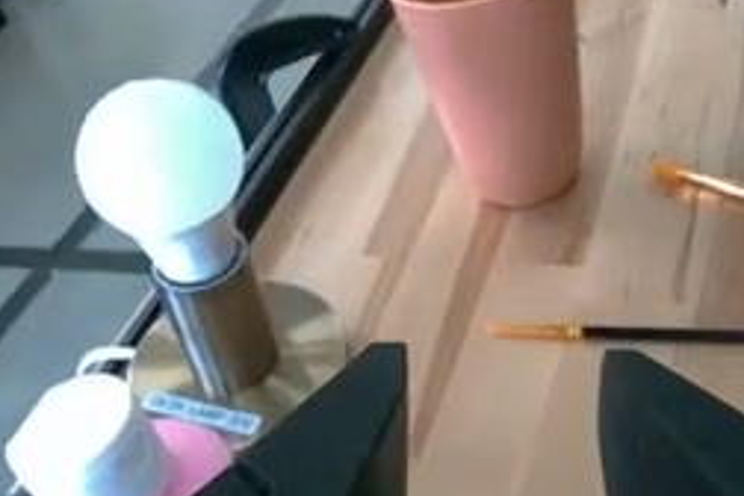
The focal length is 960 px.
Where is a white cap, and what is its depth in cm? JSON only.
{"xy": [84, 453], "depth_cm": 19.1}
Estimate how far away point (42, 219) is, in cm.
232.4
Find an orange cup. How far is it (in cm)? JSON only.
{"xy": [512, 95], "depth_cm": 43.3}
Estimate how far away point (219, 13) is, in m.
3.041
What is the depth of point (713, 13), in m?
0.581
